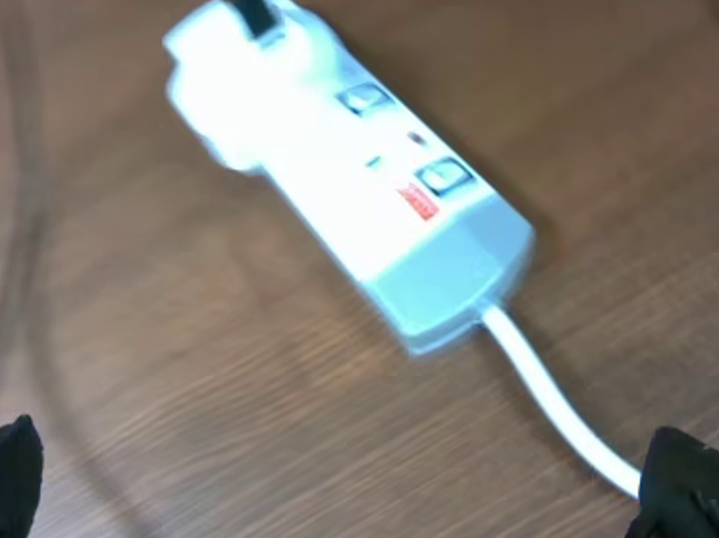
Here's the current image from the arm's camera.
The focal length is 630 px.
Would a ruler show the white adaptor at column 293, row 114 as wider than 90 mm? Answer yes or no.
no
